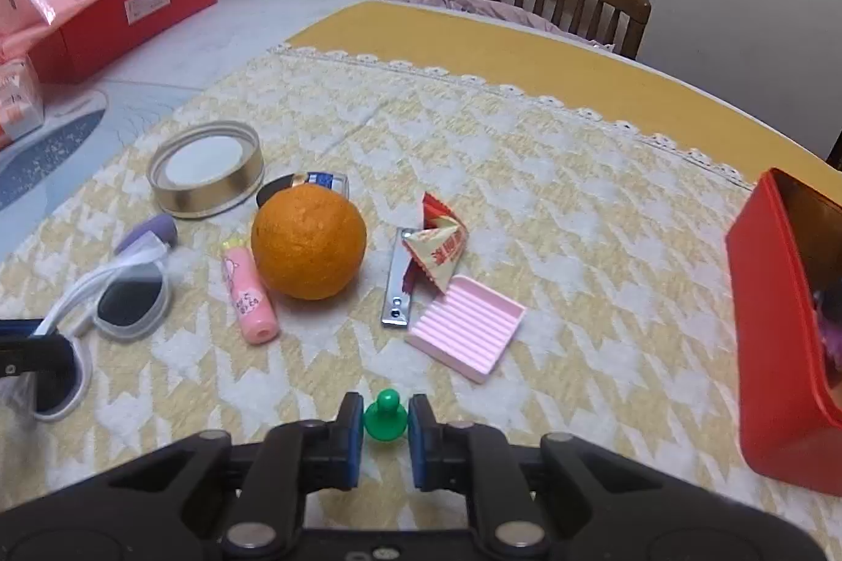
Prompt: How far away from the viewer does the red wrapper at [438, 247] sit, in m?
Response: 0.217 meters

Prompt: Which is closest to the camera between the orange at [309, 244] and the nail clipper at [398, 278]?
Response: the orange

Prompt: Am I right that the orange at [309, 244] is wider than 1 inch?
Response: yes

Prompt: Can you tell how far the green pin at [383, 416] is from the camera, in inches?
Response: 5.7 inches

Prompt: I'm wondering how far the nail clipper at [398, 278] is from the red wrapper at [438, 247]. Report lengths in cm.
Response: 2.6 centimeters

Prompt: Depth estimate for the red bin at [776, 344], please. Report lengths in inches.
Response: 6.4 inches

